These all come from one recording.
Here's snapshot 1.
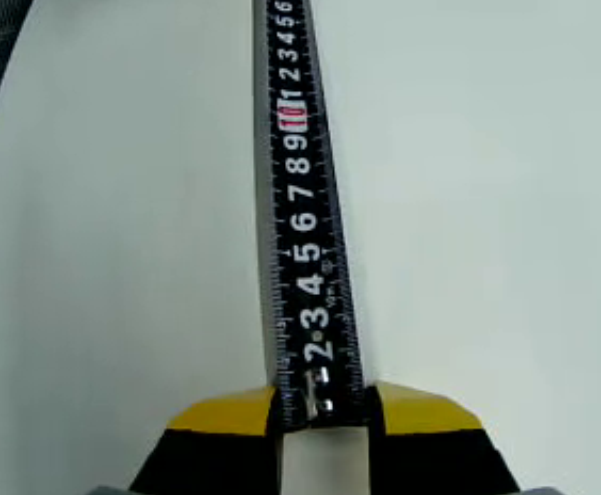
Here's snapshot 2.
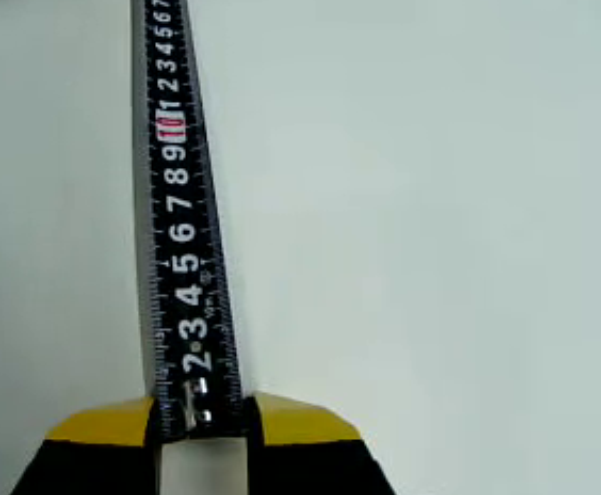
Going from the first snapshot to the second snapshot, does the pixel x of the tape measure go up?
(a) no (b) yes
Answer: (a)
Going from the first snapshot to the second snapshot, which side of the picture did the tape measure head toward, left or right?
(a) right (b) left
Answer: (b)
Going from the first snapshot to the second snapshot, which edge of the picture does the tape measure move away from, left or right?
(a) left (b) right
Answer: (b)
